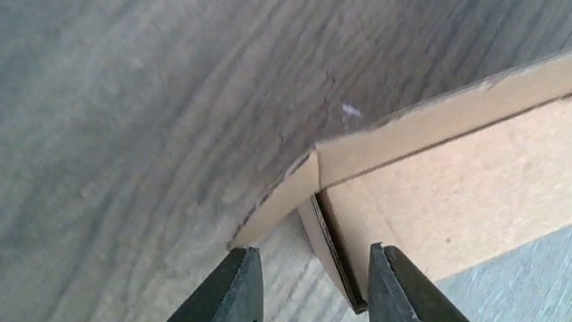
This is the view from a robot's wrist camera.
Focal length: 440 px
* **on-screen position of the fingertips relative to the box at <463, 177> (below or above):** below
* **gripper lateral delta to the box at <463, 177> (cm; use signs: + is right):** +4
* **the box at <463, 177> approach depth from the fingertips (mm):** 19
